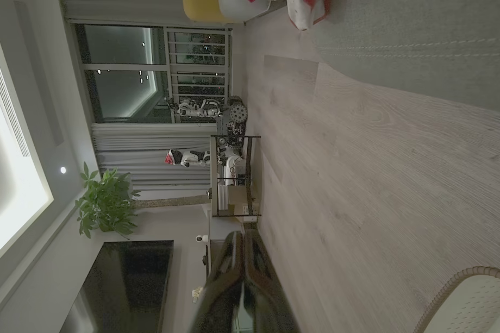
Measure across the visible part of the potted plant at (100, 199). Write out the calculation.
Real span ≈ 82.1 cm
Opposite edges: (78, 199), (134, 201)
Span in pixels = √((134 - 78)² + (201 - 199)²) = 56 px
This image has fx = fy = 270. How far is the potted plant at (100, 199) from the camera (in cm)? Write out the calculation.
Depth = focal length × real span / span in pixels = 270 × 82.1 / 56 = 395.8 cm
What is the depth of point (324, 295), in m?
1.226
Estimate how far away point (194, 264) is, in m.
2.754
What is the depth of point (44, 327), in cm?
230.3
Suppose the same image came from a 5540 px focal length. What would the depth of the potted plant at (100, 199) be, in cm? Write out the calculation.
Depth = focal length × real span / span in pixels = 5540 × 82.1 / 56 = 8122.0 cm
